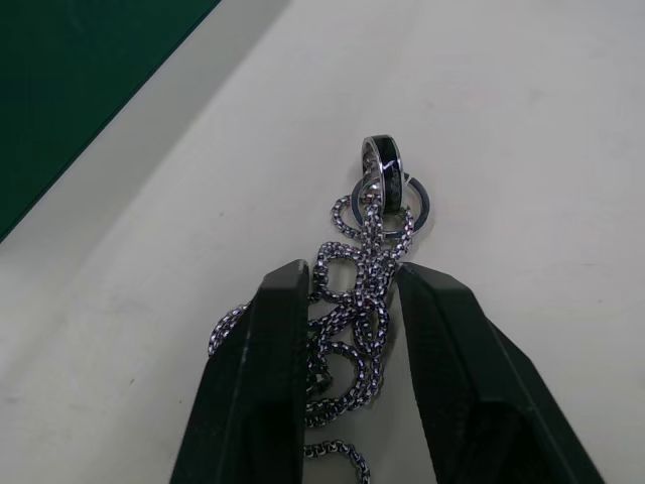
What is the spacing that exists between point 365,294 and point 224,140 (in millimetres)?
62

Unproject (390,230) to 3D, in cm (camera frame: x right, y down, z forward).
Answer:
(1.9, -0.3, 10.5)

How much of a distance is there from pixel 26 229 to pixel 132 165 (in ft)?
0.105

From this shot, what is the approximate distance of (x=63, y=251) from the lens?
0.102 meters

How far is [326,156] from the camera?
0.379 ft

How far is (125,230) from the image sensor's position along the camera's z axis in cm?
10.5

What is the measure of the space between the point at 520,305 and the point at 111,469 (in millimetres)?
98

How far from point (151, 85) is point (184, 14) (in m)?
0.028

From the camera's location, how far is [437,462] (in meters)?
0.069

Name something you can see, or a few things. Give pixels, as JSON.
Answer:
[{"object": "silver chain", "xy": [377, 226]}]

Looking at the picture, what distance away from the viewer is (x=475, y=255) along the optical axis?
0.332 ft

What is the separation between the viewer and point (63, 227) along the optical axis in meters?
0.105

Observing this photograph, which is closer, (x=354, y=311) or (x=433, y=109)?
(x=354, y=311)

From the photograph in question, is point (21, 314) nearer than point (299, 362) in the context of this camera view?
No

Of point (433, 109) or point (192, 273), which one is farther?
point (433, 109)

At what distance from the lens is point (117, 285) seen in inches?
3.88

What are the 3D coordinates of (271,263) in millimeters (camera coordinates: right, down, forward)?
(-13, 6, 101)

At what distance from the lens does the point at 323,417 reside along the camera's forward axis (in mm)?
87
